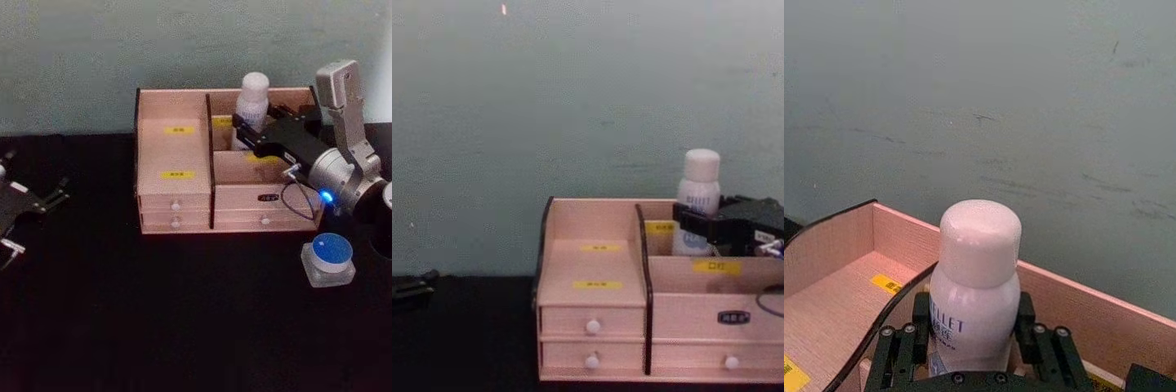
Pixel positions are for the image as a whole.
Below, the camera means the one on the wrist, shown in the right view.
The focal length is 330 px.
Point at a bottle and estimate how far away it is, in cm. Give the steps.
Location: (976, 284)
Edges: (930, 287), (1020, 288)
Span in pixels = sqrt((1020 - 930)**2 + (288 - 287)**2) = 90 px
Real span ~ 3.9 cm
Distance = focal length * real span / span in pixels = 330 * 3.9 / 90 = 14.3 cm
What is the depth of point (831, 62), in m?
0.40
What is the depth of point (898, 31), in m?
0.33
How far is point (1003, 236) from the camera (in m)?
0.12
